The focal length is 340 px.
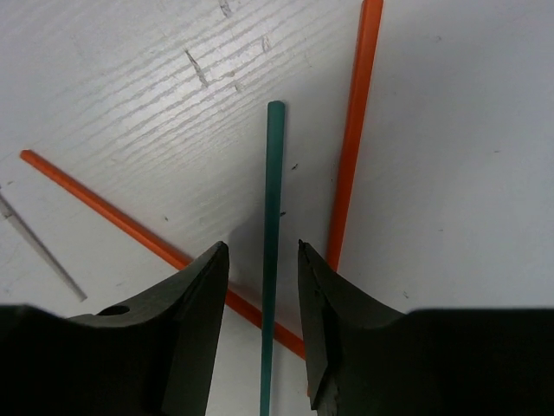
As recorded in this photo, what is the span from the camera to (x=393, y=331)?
40mm

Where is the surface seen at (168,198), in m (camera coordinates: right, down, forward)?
(-0.048, -0.007, 0.149)

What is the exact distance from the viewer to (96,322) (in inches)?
2.39

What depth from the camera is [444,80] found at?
133 mm

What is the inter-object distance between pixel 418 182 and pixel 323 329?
96 millimetres

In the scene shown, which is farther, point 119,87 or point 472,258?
point 472,258

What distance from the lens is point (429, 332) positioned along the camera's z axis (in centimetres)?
3.3

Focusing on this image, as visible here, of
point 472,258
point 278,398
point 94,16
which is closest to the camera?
point 94,16

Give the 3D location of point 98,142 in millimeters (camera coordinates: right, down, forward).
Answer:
(-75, -29, 141)

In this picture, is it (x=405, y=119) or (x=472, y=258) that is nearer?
(x=405, y=119)

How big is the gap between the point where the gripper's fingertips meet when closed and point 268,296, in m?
0.027

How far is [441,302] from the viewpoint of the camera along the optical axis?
16.6cm

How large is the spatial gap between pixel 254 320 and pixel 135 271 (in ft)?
0.201

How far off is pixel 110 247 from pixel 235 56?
0.101m

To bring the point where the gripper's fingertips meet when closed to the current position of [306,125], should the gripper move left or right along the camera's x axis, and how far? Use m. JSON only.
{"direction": "right", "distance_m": 0.018}

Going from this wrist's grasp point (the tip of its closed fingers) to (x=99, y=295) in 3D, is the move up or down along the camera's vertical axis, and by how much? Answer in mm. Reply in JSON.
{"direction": "down", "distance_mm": 23}

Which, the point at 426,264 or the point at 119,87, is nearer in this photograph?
the point at 119,87

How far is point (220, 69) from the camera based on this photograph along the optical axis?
0.432 ft

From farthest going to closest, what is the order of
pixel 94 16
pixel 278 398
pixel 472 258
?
pixel 278 398 → pixel 472 258 → pixel 94 16

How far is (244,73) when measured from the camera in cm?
13.2

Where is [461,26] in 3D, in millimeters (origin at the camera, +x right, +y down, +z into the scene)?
(70, -71, 127)

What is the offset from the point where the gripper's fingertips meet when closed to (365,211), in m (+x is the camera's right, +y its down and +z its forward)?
(0.046, -0.018, 0.001)

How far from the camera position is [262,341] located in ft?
0.560

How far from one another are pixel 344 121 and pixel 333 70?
2.0 cm

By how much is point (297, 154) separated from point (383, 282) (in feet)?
0.244

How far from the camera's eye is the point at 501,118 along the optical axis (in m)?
0.138

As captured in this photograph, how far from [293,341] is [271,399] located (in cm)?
4.3
